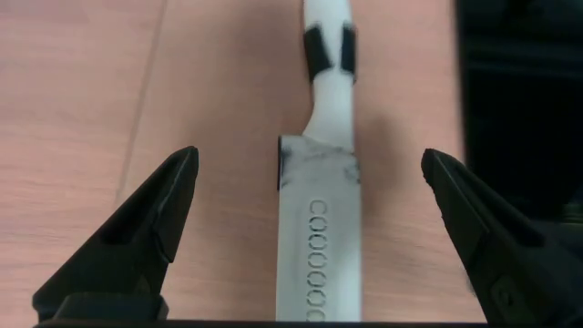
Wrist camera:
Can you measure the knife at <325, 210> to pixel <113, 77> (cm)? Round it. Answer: ~18 centimeters
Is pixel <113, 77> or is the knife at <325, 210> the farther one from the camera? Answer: pixel <113, 77>
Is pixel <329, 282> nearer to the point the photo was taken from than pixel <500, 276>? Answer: no
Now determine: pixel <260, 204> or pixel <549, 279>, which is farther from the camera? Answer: pixel <260, 204>
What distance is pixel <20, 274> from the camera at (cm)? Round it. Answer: ~17 centimeters
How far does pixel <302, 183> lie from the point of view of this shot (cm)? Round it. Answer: ~18 centimeters
